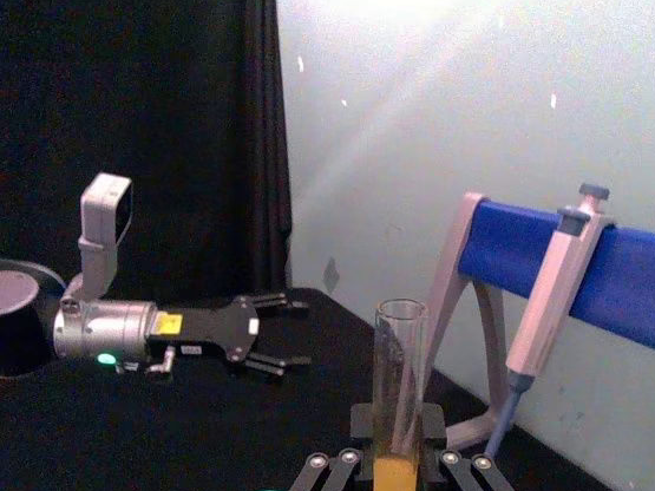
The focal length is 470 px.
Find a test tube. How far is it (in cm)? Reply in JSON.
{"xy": [399, 470], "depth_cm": 14.3}
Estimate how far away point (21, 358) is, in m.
0.399
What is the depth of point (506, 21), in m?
0.496
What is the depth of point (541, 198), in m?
0.491
